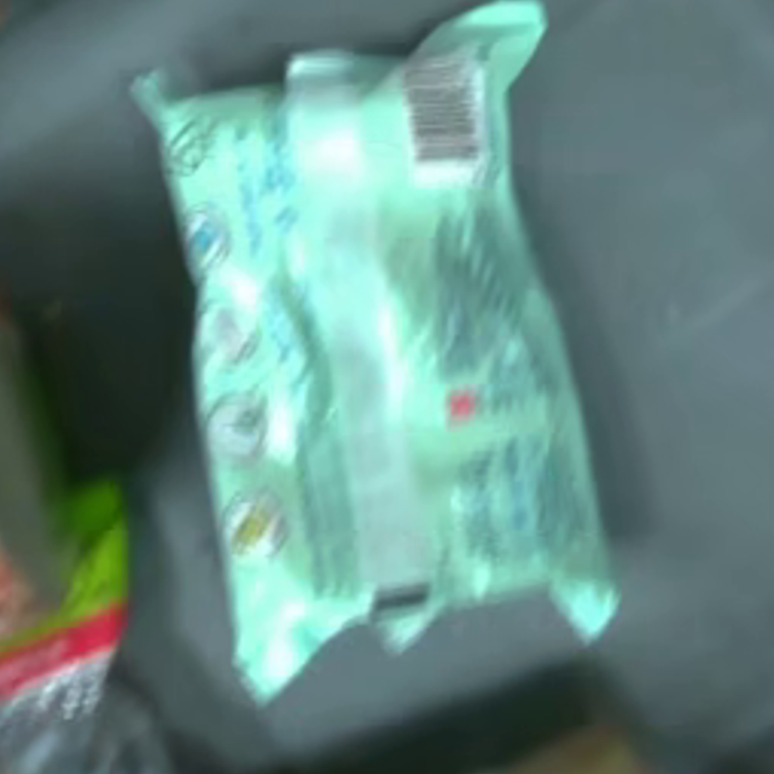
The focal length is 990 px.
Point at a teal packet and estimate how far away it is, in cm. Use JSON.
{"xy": [406, 501], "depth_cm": 18.5}
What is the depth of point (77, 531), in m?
0.203
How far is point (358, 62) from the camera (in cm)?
20.3
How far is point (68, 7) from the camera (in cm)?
20.7
